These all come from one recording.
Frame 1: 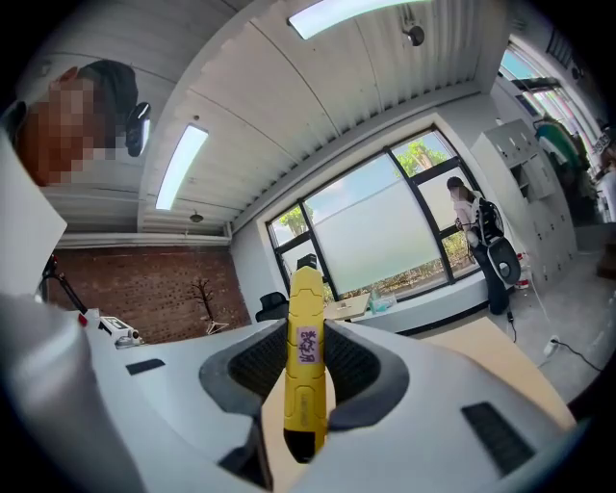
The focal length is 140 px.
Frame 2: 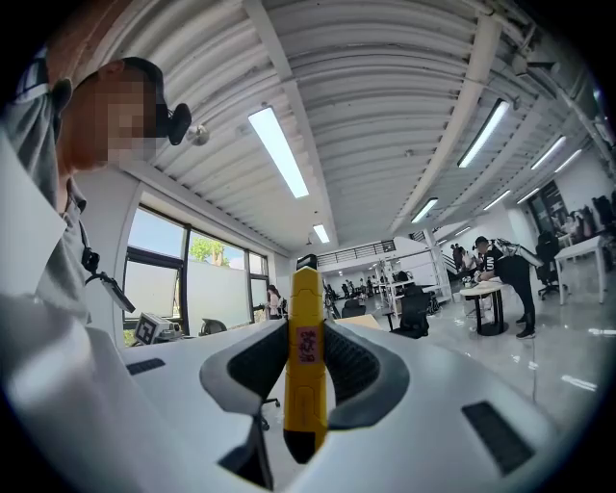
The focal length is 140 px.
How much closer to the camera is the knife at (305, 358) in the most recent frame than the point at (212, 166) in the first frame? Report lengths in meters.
1.49 meters
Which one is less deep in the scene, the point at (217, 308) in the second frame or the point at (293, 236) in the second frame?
The point at (217, 308) in the second frame
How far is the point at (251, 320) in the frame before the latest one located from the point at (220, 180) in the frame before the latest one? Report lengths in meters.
2.96 meters
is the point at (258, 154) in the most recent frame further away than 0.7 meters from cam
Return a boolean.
True
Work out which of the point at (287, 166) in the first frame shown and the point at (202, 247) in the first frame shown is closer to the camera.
The point at (287, 166) in the first frame shown
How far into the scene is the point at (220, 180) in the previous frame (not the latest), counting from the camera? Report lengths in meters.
1.90 meters
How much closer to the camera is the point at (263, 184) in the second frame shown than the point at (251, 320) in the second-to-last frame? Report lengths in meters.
1.07 meters
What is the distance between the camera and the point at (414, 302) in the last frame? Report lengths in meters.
2.06 meters
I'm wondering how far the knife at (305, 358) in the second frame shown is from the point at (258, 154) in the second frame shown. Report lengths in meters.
2.02 meters
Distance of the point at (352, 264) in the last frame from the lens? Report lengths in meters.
5.21 meters
